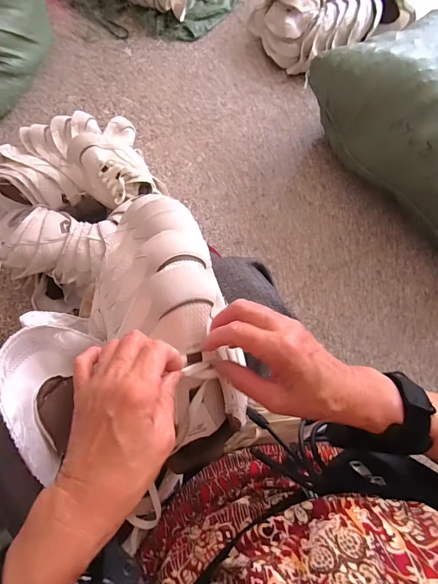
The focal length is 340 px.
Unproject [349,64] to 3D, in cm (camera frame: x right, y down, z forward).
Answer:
(32.3, -56.8, 83.8)

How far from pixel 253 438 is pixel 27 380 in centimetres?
26.6

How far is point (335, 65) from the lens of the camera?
848 mm

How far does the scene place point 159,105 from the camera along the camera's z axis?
108.5cm

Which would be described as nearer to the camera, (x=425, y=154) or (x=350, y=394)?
(x=350, y=394)

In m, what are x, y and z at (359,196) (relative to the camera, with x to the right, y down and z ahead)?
(0.426, -0.293, 1.033)

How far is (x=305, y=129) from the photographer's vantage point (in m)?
1.09

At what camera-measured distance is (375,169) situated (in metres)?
0.90

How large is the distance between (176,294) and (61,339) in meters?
0.16

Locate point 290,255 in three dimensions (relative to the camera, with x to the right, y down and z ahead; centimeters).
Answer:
(20.2, -10.4, 96.2)

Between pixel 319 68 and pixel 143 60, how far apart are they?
2.017 ft

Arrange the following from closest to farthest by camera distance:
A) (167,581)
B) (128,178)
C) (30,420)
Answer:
(167,581) → (30,420) → (128,178)

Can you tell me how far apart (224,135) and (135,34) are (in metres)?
0.53

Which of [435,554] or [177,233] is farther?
[177,233]

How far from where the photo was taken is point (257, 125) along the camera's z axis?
1083 millimetres

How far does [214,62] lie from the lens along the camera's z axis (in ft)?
3.75

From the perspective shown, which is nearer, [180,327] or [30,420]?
[180,327]

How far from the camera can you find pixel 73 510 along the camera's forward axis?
203mm

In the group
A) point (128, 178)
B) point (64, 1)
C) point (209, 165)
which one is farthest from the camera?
point (64, 1)

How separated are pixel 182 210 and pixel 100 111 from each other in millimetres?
900

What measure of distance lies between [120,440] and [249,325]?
0.13 metres

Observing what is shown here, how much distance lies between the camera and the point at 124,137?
788 millimetres

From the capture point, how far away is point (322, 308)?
36.36 inches
